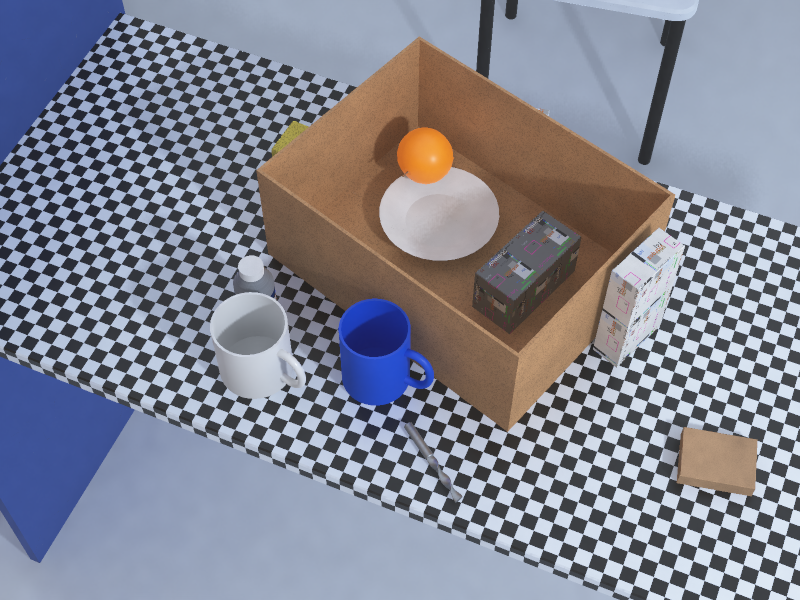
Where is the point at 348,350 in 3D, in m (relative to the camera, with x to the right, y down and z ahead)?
(-0.059, 0.058, 1.447)

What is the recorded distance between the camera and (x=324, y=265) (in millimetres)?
1558

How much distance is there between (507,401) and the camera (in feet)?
4.776

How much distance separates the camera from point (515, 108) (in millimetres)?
1593

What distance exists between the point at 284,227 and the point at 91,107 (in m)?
0.420

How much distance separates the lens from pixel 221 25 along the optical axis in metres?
3.066

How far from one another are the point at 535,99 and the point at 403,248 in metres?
1.396

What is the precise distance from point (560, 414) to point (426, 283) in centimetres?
24.8

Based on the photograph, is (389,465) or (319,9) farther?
(319,9)

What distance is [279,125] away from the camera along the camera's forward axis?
70.11 inches

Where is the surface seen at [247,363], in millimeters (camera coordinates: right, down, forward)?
(-177, 74, 1465)

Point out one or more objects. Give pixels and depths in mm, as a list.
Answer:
- mug (254, 334): 1575 mm

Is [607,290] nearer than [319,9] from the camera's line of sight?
Yes

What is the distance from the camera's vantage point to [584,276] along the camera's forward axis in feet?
5.354

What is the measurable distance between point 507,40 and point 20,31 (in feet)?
5.191

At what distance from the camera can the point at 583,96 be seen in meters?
2.937

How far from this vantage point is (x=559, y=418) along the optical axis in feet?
4.983

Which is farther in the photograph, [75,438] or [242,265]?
[75,438]
